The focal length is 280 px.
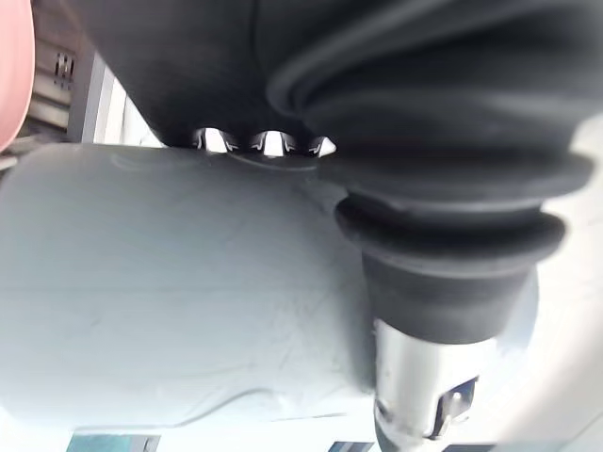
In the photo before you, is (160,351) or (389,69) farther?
(160,351)

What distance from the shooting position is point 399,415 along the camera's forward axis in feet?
0.254

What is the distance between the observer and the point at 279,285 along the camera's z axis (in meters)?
0.078

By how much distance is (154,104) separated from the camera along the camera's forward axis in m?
0.079

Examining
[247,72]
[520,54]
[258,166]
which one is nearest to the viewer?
[520,54]

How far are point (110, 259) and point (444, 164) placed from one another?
0.273 ft

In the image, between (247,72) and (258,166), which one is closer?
(247,72)

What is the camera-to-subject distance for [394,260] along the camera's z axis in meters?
0.062

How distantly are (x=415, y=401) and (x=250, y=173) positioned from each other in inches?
3.11

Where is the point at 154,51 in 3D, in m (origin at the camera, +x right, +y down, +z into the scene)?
(-0.035, -0.041, 0.064)

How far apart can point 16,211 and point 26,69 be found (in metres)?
0.271

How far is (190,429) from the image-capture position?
77 mm

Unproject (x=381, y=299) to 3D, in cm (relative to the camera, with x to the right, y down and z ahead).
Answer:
(1.8, 1.6, 7.1)

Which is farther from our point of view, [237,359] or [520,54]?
[237,359]

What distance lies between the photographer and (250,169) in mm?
88

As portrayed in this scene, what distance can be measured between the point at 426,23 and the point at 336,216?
0.042 meters

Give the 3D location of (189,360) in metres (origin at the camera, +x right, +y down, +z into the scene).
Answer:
(-0.032, 0.033, 0.074)

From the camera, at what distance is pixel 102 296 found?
0.240 ft

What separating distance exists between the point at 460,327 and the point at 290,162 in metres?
0.065

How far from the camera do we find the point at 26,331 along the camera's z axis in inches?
2.81

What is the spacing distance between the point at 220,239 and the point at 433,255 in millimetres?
54

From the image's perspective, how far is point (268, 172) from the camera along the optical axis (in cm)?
8.9

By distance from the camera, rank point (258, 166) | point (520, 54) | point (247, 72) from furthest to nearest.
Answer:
point (258, 166), point (247, 72), point (520, 54)
